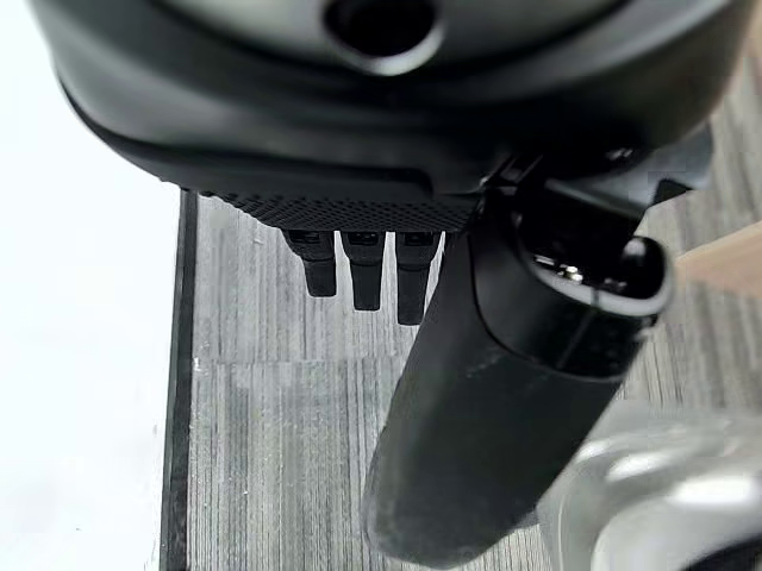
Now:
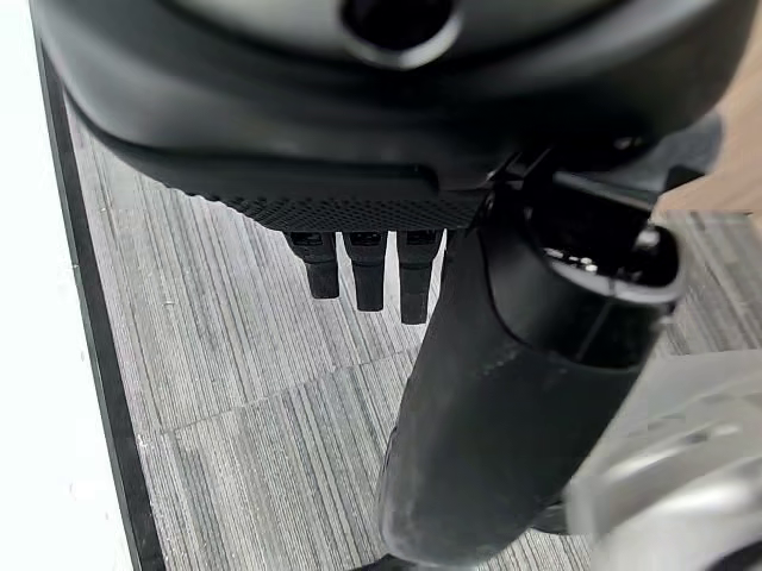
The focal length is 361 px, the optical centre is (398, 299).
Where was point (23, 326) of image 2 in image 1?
[133, 225]
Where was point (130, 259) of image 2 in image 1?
hidden
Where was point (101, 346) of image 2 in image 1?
[187, 264]
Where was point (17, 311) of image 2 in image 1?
[131, 209]
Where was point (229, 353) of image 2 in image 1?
[300, 308]
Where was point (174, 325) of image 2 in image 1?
[257, 265]
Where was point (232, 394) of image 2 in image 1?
[294, 347]
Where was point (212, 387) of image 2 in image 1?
[276, 334]
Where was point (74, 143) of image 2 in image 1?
hidden
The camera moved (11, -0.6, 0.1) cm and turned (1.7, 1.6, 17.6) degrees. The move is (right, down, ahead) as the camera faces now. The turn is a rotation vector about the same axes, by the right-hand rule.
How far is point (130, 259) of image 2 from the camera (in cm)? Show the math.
Match in image 1: hidden, so can't triangulate
Depth by eye ≈ 61.3 cm
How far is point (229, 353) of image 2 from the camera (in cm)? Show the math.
Match in image 1: (300, 308)
Lens distortion: small
Without the rotation = (300, 308) rotated by (-1.7, -1.6, -17.6) degrees = (298, 350)
Disparity in x = 298 - 229 = 69 px
Pixels from centre = 298 - 398 = -100 px
Depth = (focal length · move right - pixels from centre · move ahead) / disparity = (361 · 11 - (-100) · 0.1) / 69 = (3971 - (-10)) / 69 = 3981 / 69 = 57.7 cm
